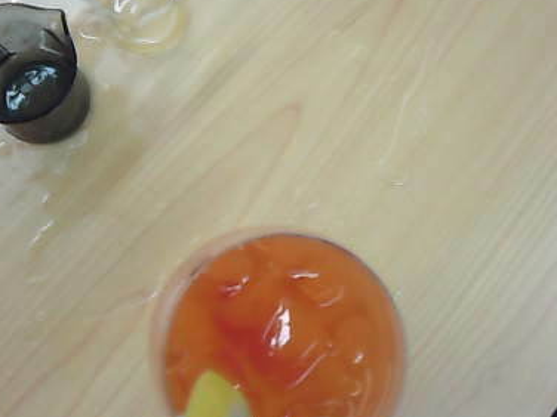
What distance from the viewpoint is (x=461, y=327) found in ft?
1.26

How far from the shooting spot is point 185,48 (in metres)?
0.39

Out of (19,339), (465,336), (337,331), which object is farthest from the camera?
(465,336)

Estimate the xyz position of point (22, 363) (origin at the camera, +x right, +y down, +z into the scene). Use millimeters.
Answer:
(-135, 82, 357)

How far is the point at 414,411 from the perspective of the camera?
0.38 metres

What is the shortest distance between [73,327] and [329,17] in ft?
0.76

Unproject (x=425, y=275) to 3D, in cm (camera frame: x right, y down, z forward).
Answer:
(8.4, 3.8, 38.5)

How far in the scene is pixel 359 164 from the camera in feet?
1.28

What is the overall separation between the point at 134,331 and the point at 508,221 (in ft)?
0.73

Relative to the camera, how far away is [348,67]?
39.7 centimetres

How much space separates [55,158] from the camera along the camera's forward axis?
1.223ft

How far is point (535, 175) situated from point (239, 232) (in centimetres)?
17.9

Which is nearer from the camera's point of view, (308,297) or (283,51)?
(308,297)

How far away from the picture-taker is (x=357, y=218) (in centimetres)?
38.6

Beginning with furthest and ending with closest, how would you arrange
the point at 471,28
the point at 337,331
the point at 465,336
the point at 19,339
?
the point at 471,28 > the point at 465,336 > the point at 19,339 > the point at 337,331

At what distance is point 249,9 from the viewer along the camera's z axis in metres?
0.40

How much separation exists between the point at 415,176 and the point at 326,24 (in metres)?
0.10

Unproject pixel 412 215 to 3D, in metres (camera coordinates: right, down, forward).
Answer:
(0.078, 0.004, 0.389)

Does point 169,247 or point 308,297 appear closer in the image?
point 308,297

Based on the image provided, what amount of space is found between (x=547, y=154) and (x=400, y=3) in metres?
0.13

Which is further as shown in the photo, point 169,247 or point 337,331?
point 169,247

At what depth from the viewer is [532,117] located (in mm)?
405

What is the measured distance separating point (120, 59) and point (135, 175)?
0.07 meters
